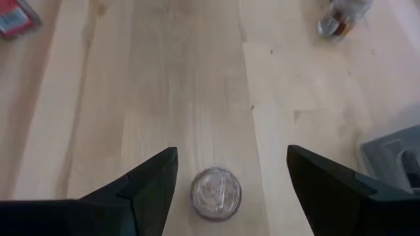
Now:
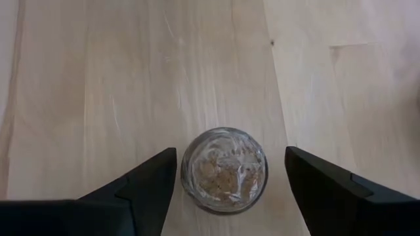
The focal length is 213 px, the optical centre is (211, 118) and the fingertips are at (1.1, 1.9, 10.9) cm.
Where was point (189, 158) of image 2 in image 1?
[195, 186]
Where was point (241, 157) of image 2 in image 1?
[224, 185]
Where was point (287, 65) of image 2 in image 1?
[263, 123]
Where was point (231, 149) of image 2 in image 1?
[219, 180]
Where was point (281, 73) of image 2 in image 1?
[258, 129]
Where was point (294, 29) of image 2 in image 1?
[268, 98]
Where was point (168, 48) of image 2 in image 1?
[182, 110]
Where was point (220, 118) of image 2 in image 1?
[215, 161]
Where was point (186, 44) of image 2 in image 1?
[193, 108]
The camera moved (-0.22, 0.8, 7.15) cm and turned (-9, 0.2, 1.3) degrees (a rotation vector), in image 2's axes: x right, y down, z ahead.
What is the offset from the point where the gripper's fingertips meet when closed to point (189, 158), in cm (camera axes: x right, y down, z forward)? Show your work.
Same point in image 1: (195, 186)
Lens distortion: small
Without the rotation = (195, 186) rotated by (9, -0.2, -1.3) degrees = (196, 151)
Disparity in x = 196 − 189 = 7 px, too small to triangulate
Estimated depth ≈ 9.2 cm
Right of the camera = (x − centre x) × depth / focal length = (189 − 211) × 9.2 / 213 = -1.0 cm
Down from the camera = (y − centre y) × depth / focal length = (158 − 118) × 9.2 / 213 = 1.7 cm
From the fingertips = (right, down, depth) − fingertips = (-1.0, 1.7, 9.2) − (1.1, 1.9, 10.9) = (-2.1, -0.2, -1.7) cm
Between the fingers? yes
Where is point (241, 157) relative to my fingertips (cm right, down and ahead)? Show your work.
Same point in image 1: (224, 185)
Lens distortion: small
Without the rotation = (224, 185) rotated by (9, -0.2, -1.3) degrees = (224, 149)
Disparity in x = 224 − 241 = -17 px
Pixels from centre = 224 − 211 = 13 px
Depth = (focal length × move right − pixels from centre × move ahead) / disparity = (213 × (-0.22) − 13 × 7.15) / (-17) = (-46.86 − 92.95) / (-17) = -139.81 / (-17) = 8.2 cm
Right of the camera = (x − centre x) × depth / focal length = (241 − 211) × 8.2 / 213 = 1.2 cm
Down from the camera = (y − centre y) × depth / focal length = (157 − 118) × 8.2 / 213 = 1.5 cm
From the fingertips = (right, down, depth) − fingertips = (1.2, 1.5, 8.2) − (1.1, 1.9, 10.9) = (0.1, -0.4, -2.7) cm
Between the fingers? maybe
